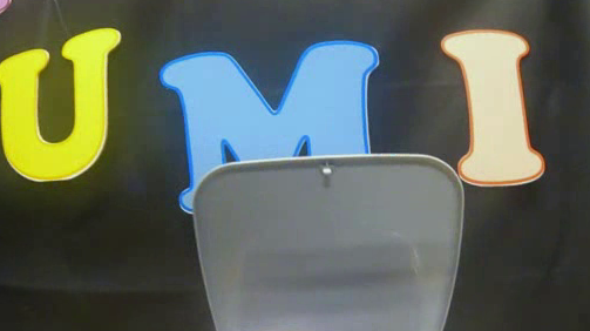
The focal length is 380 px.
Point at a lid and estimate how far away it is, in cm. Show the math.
Pixel: (330, 231)
Endpoints: (199, 257), (458, 257)
Span in the image = 458 - 199 = 259 px
Physical span ≈ 19.5 cm
Depth = focal length · physical span / span in the image = 380 · 19.5 / 259 = 28.6 cm
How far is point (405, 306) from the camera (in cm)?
27.6
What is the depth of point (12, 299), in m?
0.605
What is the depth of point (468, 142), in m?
0.524
